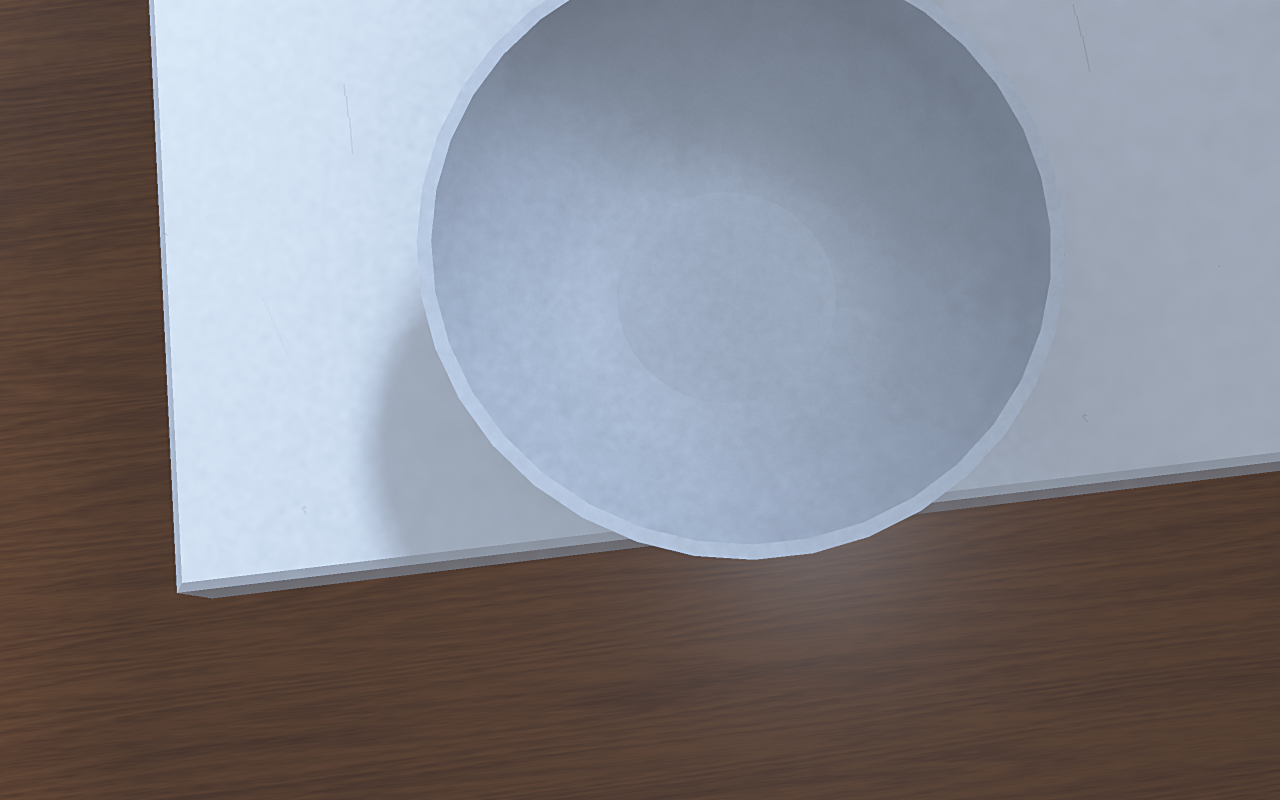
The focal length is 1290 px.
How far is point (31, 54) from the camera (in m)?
1.016
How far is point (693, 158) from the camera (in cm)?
32.0
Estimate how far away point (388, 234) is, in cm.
32.2
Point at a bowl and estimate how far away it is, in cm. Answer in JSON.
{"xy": [741, 263], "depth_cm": 31.6}
